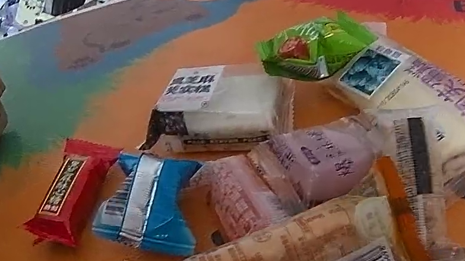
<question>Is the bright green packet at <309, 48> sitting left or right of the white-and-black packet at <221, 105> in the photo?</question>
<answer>right</answer>
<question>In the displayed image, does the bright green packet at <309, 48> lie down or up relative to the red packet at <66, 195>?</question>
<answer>up</answer>
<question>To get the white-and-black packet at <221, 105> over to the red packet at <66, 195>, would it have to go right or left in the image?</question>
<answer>left</answer>
